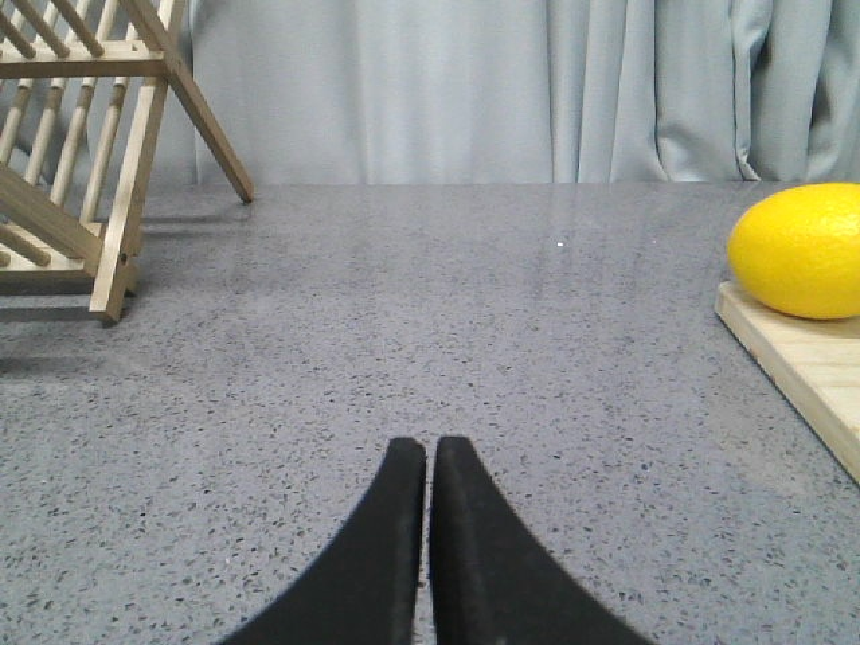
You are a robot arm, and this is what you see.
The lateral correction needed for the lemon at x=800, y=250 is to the right.
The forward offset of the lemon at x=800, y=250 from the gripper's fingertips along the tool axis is 19 cm.
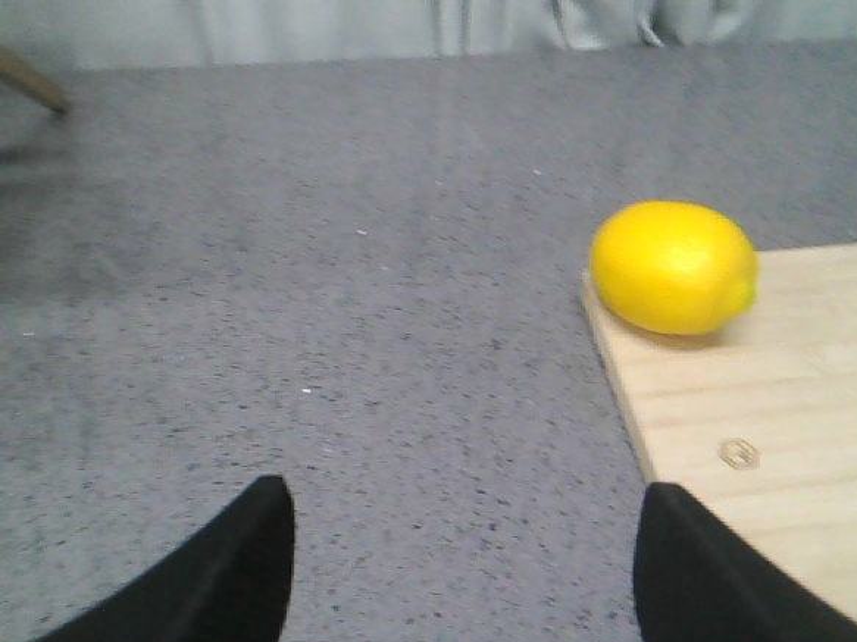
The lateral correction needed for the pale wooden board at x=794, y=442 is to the right.
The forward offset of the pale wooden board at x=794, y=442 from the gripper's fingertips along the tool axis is 19 cm.
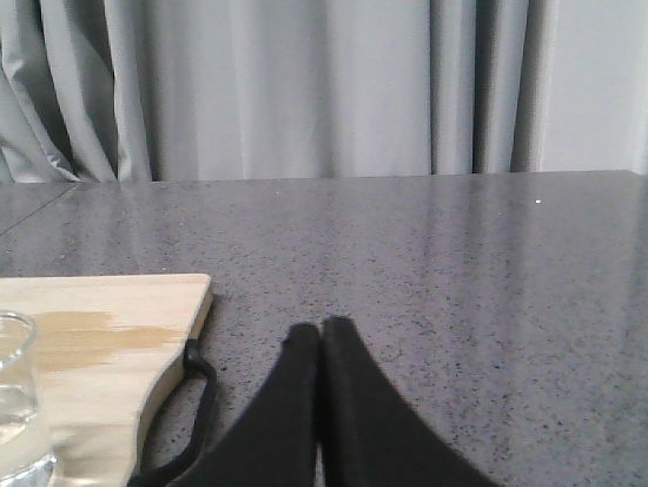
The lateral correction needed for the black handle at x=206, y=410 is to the left.
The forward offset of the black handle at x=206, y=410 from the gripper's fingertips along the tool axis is 12 cm.
